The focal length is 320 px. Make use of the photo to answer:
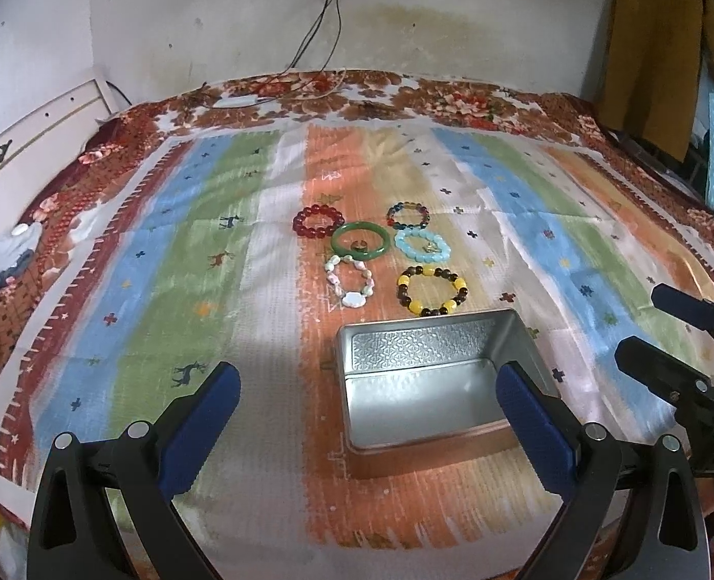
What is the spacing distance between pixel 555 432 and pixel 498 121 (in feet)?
3.392

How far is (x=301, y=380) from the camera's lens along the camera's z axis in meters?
0.255

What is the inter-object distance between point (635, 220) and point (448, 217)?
511 millimetres

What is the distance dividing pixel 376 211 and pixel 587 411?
0.368 meters

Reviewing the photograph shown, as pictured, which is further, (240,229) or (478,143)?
(478,143)

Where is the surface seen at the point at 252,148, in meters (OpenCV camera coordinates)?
(-0.227, -0.301, 0.600)

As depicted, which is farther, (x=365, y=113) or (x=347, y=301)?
(x=365, y=113)

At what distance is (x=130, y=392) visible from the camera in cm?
22.3

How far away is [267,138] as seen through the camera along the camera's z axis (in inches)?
25.09

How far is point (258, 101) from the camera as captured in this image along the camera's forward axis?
32.09 inches

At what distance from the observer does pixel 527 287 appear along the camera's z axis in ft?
1.106

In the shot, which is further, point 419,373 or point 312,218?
point 312,218

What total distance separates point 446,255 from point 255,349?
246 millimetres

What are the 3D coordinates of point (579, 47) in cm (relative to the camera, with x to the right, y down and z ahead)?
(95.7, -104.2, 78.6)

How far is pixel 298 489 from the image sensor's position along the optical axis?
0.188 meters

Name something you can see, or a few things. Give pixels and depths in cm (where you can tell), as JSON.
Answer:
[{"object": "striped bedspread", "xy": [199, 258], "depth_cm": 35.9}, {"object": "metal tin", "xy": [445, 345], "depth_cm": 24.3}, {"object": "small ring", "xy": [357, 246]}]

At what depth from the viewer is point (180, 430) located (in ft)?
0.226

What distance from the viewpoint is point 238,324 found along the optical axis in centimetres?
29.0
